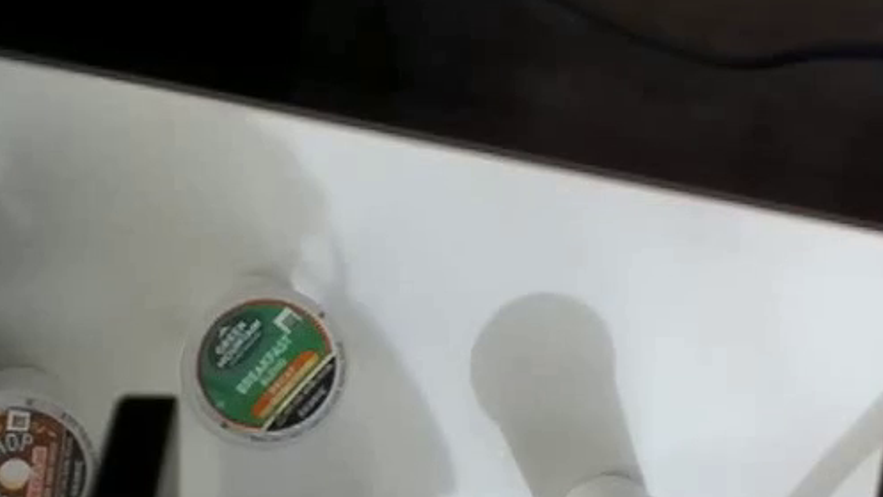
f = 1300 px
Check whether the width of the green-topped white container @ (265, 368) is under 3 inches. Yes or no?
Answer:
yes
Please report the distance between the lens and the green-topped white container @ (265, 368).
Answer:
Close to 38.4 centimetres.
